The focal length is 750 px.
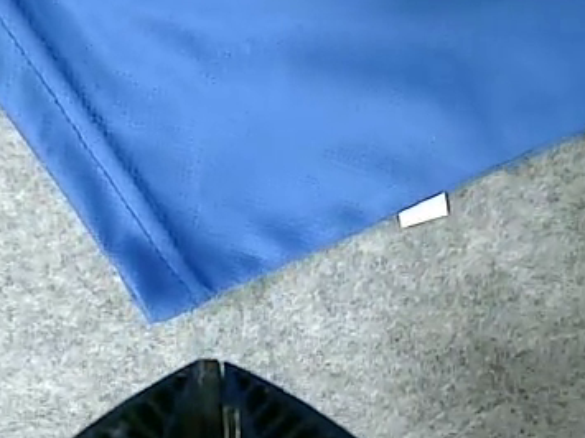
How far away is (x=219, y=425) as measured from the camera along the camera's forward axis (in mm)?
120

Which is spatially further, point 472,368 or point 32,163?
point 472,368

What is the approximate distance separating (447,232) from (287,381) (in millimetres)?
68

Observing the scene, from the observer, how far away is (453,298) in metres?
0.226

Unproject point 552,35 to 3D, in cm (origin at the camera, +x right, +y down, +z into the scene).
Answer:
(6.6, -4.7, 19.9)

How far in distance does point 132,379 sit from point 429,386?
3.68 inches

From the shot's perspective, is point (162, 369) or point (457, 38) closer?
point (457, 38)

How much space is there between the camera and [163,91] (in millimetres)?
200

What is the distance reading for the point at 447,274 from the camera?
223 mm

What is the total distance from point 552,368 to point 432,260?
0.176 feet

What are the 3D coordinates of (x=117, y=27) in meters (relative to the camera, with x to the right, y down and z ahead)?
(-0.045, -0.049, 0.194)

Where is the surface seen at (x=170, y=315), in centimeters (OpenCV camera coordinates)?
(-3.6, 2.9, 22.0)

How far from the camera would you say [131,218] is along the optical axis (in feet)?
0.694

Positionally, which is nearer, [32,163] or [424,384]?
[32,163]

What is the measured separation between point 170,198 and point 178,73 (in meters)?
0.035

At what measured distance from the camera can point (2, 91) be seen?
0.198 m

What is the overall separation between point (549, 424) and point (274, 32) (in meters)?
0.150

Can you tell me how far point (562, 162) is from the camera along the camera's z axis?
21.2 centimetres

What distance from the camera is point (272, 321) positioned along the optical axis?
22.6cm

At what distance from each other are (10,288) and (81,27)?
0.080 meters

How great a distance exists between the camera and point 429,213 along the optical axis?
215 millimetres
